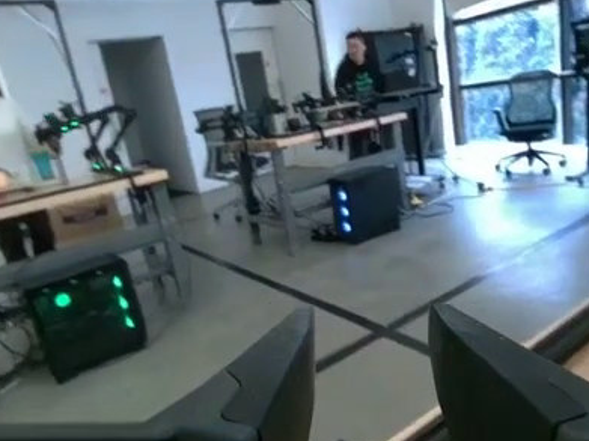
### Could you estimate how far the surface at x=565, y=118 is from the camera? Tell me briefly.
Its depth is about 4.56 meters.

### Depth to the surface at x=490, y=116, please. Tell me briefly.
The surface at x=490, y=116 sits about 5.16 meters away.

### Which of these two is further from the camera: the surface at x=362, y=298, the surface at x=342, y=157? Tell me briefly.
the surface at x=342, y=157

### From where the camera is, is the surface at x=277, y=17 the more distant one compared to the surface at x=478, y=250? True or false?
true

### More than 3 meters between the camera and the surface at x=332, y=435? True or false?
false

